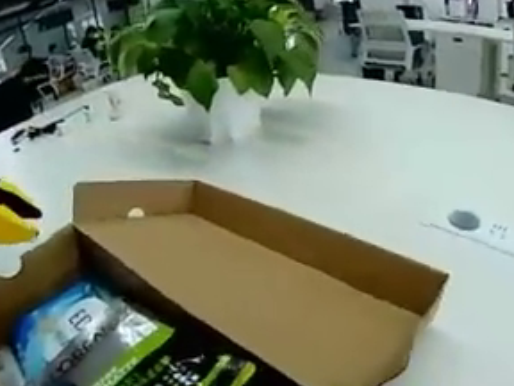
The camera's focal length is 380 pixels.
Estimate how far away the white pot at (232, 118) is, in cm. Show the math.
Actual span ≈ 15.1 cm
Edge pixels: (187, 121), (263, 100)
Span in pixels = √((263 - 187)² + (121 - 100)²) = 79 px
Depth = focal length × actual span / span in pixels = 380 × 15.1 / 79 = 72.6 cm
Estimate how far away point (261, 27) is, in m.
0.512
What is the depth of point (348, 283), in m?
0.317
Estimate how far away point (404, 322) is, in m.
0.260
